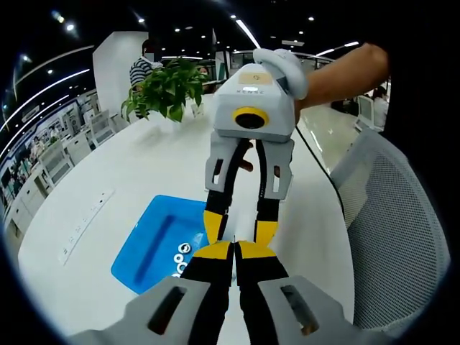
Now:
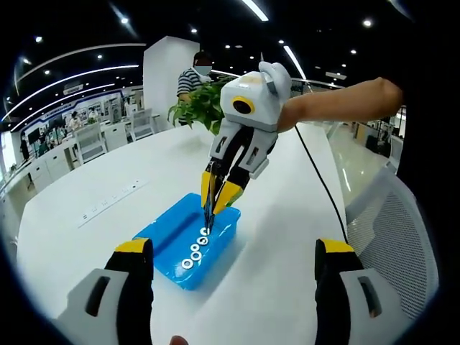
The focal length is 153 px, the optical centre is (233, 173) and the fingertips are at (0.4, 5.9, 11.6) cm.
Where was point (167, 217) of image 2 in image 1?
[139, 230]
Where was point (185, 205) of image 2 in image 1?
[156, 210]
